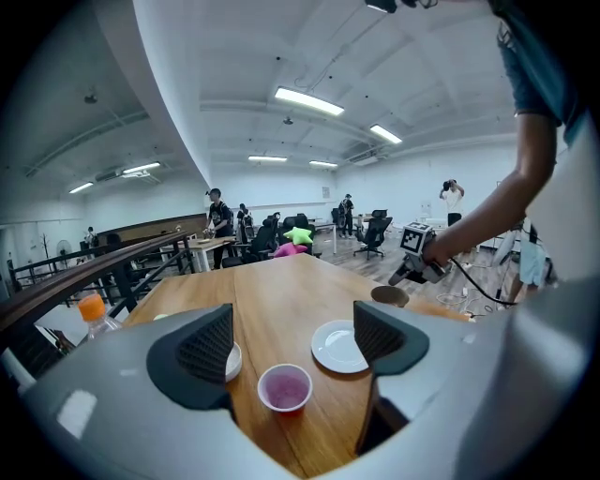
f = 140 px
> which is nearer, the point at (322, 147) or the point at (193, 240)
The point at (193, 240).
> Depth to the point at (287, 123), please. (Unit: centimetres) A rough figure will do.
About 228 cm.
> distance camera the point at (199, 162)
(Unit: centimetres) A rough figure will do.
About 229 cm.
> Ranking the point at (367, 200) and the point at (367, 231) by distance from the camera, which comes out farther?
The point at (367, 200).
